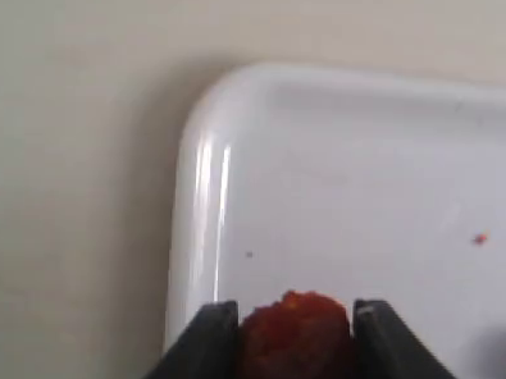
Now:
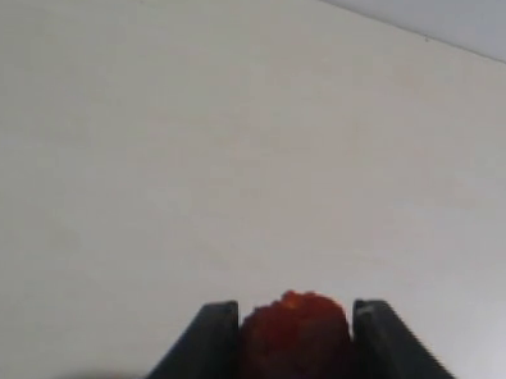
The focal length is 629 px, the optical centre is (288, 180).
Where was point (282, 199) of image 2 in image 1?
out of view
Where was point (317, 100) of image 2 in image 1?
out of view
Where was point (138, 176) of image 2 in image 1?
out of view
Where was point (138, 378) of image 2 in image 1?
[269, 72]
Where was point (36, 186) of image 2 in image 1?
out of view
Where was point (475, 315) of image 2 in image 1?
out of view
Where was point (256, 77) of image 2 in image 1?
out of view
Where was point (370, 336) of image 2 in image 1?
on the gripper
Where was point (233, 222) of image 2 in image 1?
out of view
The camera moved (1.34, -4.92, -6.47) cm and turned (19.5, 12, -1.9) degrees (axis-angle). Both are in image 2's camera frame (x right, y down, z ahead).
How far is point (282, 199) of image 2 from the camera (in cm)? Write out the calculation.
Match in image 1: out of view, so can't triangulate
Depth by eye ≈ 32.2 cm
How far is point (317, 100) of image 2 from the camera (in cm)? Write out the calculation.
Match in image 1: out of view, so can't triangulate
Depth by eye ≈ 34.6 cm
